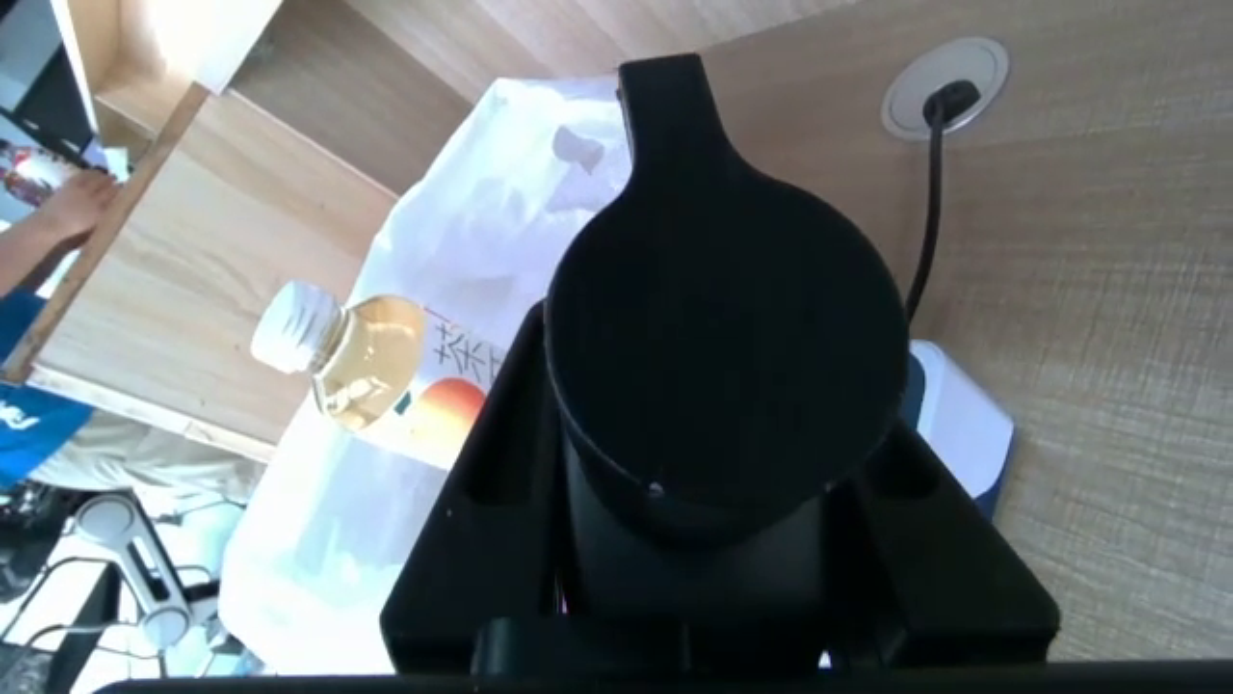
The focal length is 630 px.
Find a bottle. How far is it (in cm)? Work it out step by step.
Pixel: (399, 367)
Endpoints: (340, 423), (404, 300)
Span in pixels = sqrt((404 - 340)^2 + (423 - 300)^2) = 139 px
Actual span ≈ 6.4 cm
Distance = focal length * actual span / span in pixels = 630 * 6.4 / 139 = 29.0 cm
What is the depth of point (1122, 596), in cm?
16.9
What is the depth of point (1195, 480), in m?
0.17
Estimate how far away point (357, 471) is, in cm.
36.6
